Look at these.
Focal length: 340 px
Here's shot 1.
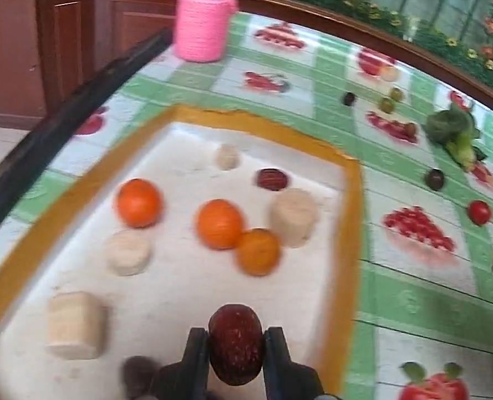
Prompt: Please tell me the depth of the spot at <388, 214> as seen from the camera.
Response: ~32.1 cm

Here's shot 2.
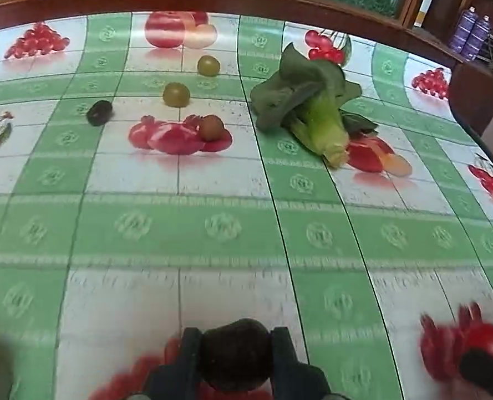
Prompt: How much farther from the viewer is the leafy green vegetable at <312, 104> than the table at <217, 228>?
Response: ~6.4 cm

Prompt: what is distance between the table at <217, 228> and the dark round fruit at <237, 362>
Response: ~12.6 cm

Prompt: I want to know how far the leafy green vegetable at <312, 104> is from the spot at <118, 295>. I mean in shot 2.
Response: ~21.7 cm

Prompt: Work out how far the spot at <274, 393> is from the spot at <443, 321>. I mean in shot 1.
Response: ~23.4 cm

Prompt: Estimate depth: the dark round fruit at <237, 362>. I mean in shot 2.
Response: ~10.0 cm

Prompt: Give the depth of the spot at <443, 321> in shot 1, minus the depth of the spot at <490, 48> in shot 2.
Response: -83.4 cm

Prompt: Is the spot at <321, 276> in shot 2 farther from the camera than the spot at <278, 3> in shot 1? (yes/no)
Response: No

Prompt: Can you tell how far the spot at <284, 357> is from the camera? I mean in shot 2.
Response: ~9.3 cm

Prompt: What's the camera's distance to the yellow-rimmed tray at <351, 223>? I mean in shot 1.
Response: ~24.5 cm

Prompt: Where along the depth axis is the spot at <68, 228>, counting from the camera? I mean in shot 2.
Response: ~19.9 cm

